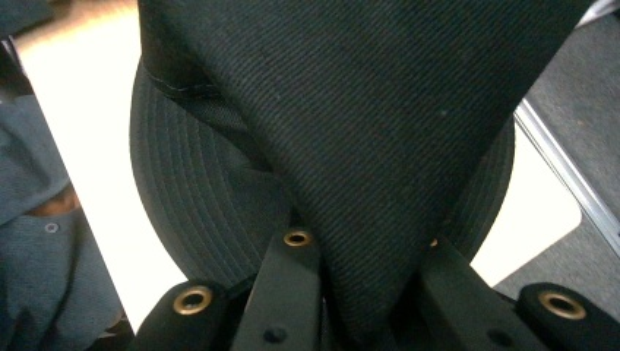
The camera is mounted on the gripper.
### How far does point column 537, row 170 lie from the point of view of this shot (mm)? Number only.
475

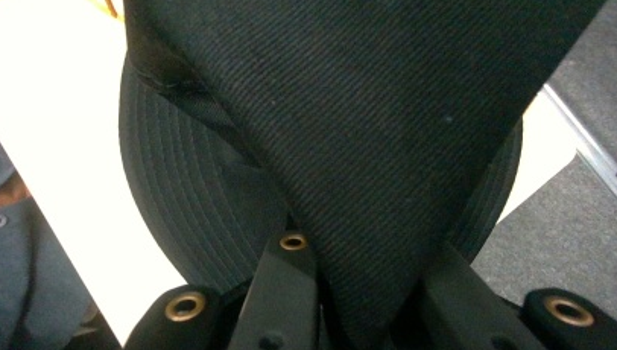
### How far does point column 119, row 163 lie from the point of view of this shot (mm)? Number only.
393

